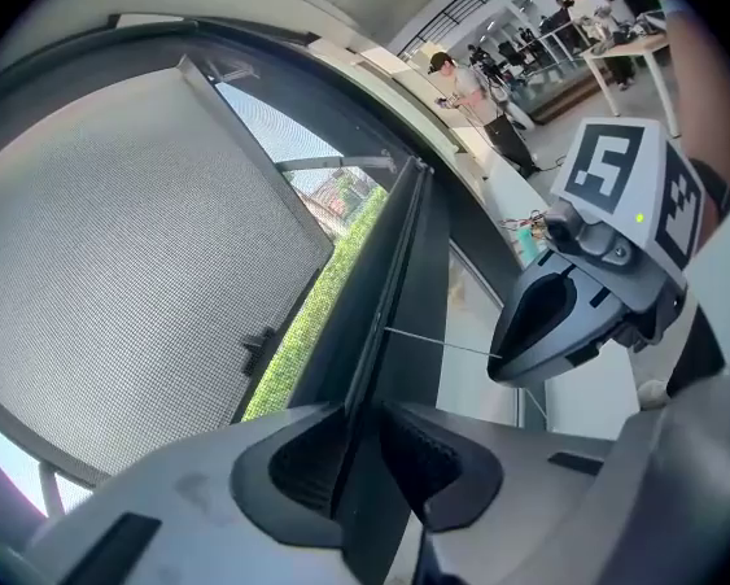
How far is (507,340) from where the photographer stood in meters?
0.13

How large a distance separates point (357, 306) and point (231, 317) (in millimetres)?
366

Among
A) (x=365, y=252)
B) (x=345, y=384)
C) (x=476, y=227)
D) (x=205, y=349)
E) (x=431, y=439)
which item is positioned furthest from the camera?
(x=476, y=227)

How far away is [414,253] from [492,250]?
0.49 m

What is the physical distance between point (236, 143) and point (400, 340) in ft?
2.10

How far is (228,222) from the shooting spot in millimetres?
387

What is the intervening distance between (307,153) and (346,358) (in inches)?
20.97

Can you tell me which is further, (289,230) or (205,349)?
(289,230)

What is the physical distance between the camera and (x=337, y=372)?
0.344ft

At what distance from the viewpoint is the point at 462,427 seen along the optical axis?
6.0 cm

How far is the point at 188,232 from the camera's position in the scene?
311mm

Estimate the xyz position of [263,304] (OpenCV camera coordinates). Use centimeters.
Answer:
(-23.7, 2.5, 42.7)

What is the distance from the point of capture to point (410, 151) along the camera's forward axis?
1.216 feet

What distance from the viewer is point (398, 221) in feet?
0.57

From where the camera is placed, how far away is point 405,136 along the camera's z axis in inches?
14.39

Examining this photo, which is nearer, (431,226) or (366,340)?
(366,340)

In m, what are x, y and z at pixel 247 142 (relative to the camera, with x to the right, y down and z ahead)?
(-0.311, -0.412, 0.410)

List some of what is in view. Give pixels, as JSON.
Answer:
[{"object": "cord", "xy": [440, 343]}]
